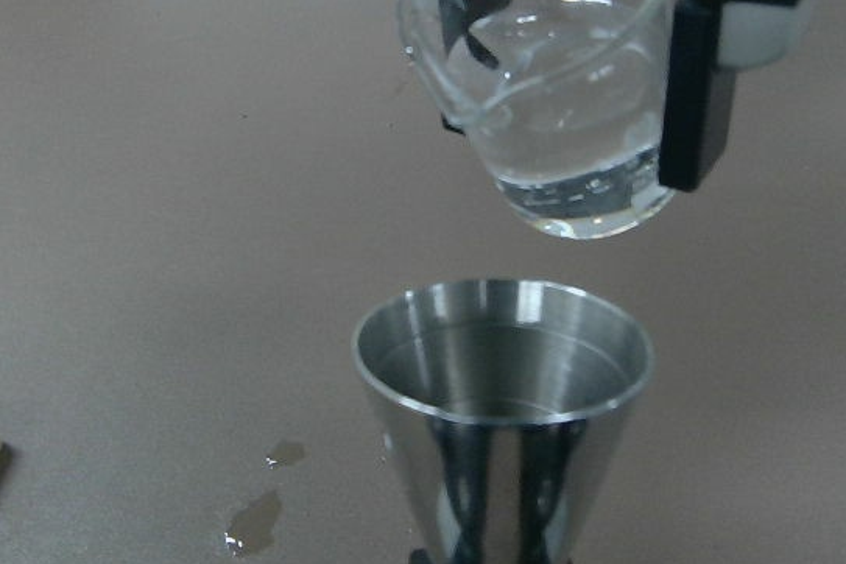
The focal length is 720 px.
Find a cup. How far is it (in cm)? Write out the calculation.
Pixel: (535, 0)
Edge pixels: (411, 55), (668, 61)
Span in the image = sqrt((668 - 411)^2 + (61 - 55)^2) = 257 px
Actual span: about 4.7 cm
Distance = focal length * actual span / span in the image = 720 * 4.7 / 257 = 13.2 cm
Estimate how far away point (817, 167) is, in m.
0.385
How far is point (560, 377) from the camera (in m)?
0.134
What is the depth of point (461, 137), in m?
0.427
